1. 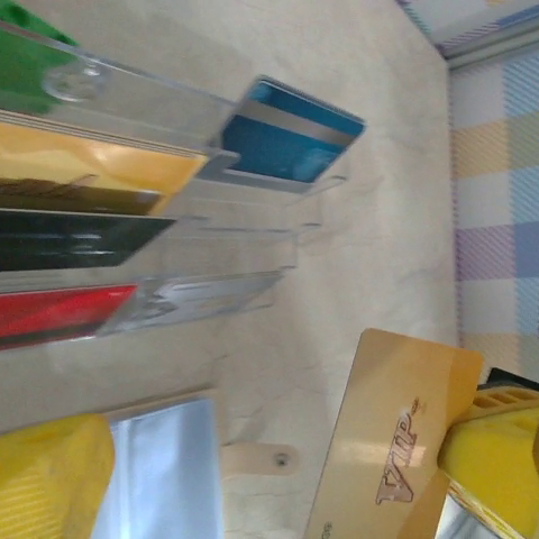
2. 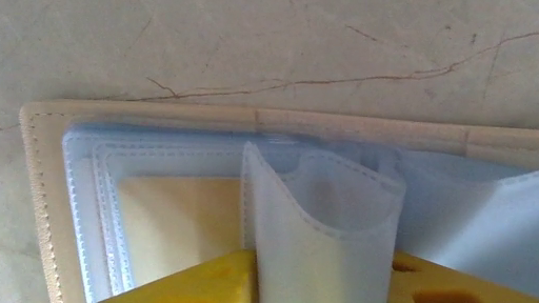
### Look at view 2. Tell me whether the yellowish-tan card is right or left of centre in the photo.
left

